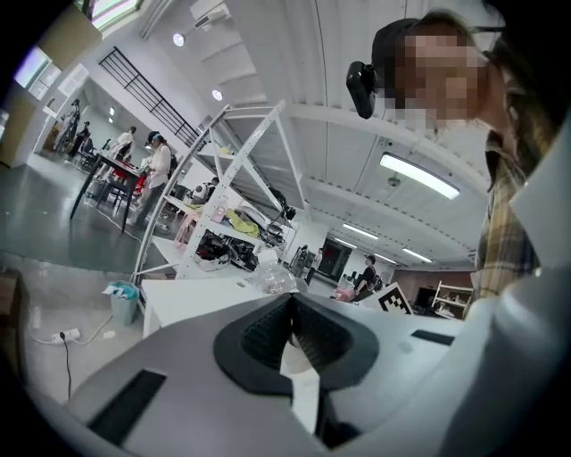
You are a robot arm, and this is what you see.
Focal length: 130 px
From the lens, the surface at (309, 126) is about 1.8 meters away.
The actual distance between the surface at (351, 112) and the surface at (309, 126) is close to 0.7 meters.
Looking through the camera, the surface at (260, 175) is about 1.9 meters away.
